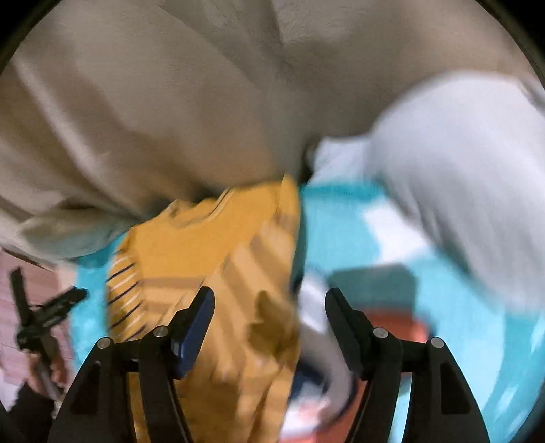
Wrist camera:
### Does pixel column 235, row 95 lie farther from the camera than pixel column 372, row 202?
no

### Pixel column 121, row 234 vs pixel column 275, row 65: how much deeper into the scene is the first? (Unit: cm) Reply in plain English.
The depth of pixel column 121, row 234 exceeds that of pixel column 275, row 65 by 25.4cm.

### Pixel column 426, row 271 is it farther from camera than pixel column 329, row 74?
yes

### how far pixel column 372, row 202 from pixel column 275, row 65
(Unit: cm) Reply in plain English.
Pixel column 372, row 202 and pixel column 275, row 65 are 17.2cm apart.

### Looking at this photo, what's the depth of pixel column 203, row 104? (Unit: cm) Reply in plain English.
The camera sees pixel column 203, row 104 at a depth of 16.0cm.

